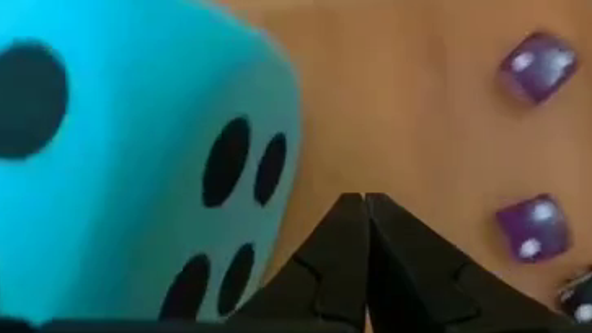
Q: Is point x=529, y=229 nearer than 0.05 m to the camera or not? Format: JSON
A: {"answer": false}
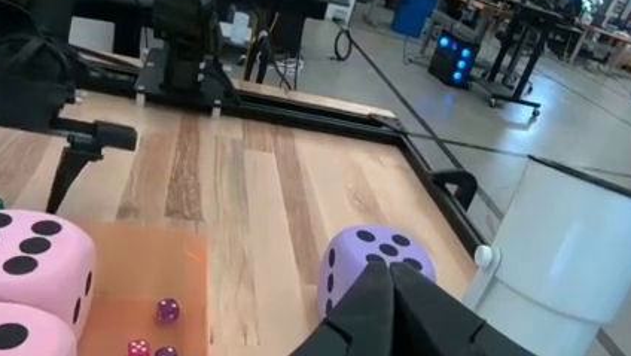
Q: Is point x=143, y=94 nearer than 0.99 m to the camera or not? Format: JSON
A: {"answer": true}
